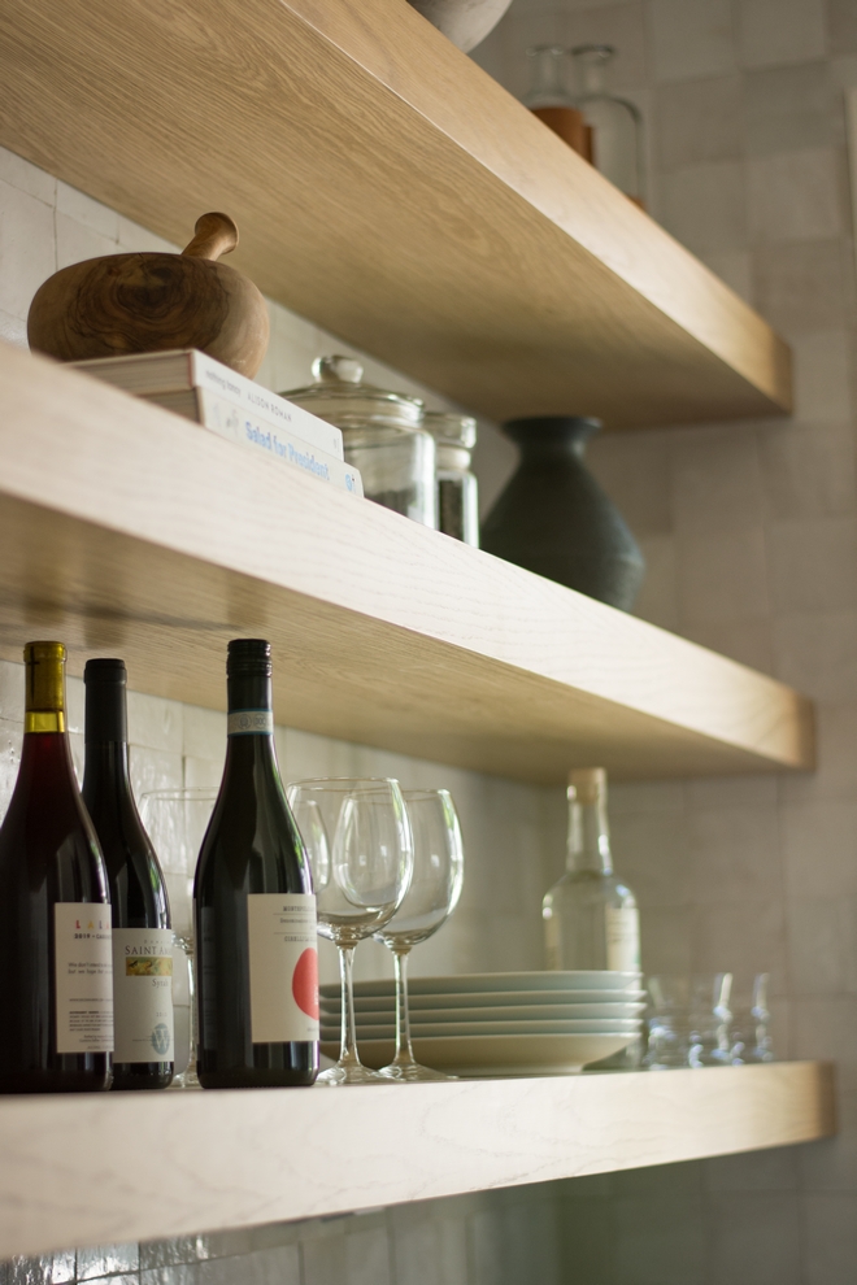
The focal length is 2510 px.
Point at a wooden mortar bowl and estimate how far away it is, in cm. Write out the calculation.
Position in the image: (155, 305)
Opposite edges: (30, 313), (261, 297)
Span in the image = √((261 - 30)² + (313 - 297)²) = 232 px
True span ≈ 15.3 cm
Depth = focal length · true span / span in the image = 2510 · 15.3 / 232 = 165.5 cm
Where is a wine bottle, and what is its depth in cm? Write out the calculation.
Position in the image: (256, 907)
Opposite edges: (248, 639), (260, 1087)
Span in the image = √((260 - 248)² + (1087 - 639)²) = 448 px
True span ≈ 29.3 cm
Depth = focal length · true span / span in the image = 2510 · 29.3 / 448 = 164.2 cm
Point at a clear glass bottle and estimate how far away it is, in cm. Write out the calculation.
Position in the image: (591, 892)
Opposite edges: (586, 767), (594, 967)
Span in the image = √((594 - 586)² + (967 - 767)²) = 200 px
True span ≈ 19.4 cm
Depth = focal length · true span / span in the image = 2510 · 19.4 / 200 = 243.5 cm
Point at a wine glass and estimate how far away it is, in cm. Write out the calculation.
Position in the image: (353, 879)
Opposite edges: (353, 778), (353, 1081)
Span in the image = 1081 - 778 = 303 px
True span ≈ 21.6 cm
Depth = focal length · true span / span in the image = 2510 · 21.6 / 303 = 178.9 cm
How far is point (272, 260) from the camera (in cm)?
215.8
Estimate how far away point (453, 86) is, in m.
1.931
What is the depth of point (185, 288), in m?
1.660
